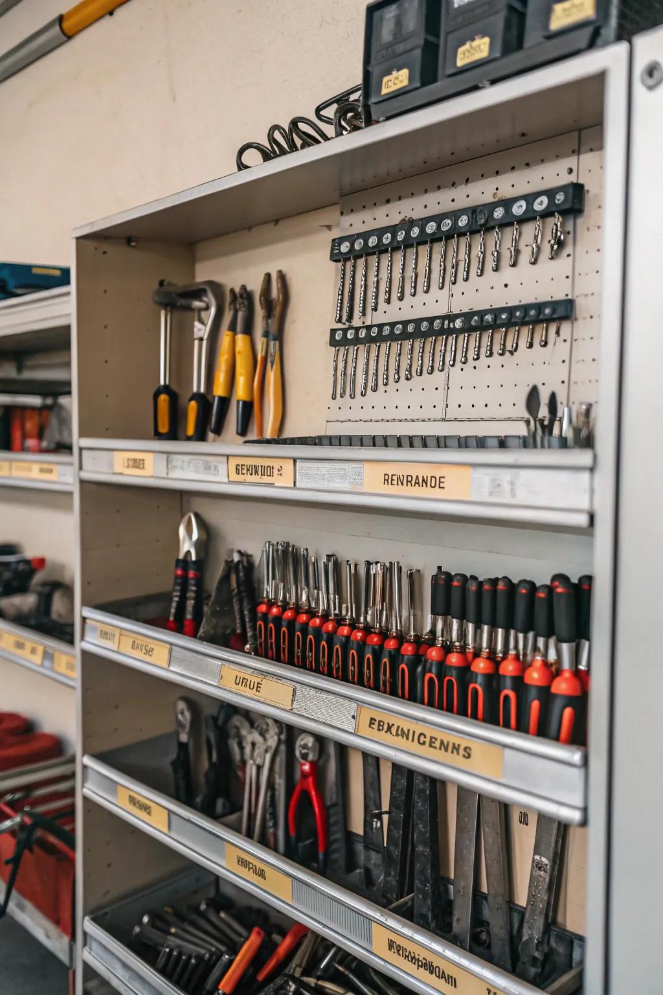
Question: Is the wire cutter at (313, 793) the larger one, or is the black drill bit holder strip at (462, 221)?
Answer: black drill bit holder strip

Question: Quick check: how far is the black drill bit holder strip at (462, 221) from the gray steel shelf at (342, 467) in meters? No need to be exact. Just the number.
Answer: 0.4

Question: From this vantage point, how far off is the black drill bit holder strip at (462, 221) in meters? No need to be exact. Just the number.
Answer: 1.6

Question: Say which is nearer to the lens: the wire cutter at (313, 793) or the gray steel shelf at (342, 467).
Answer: gray steel shelf

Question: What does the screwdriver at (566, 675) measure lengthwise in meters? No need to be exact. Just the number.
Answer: 0.2

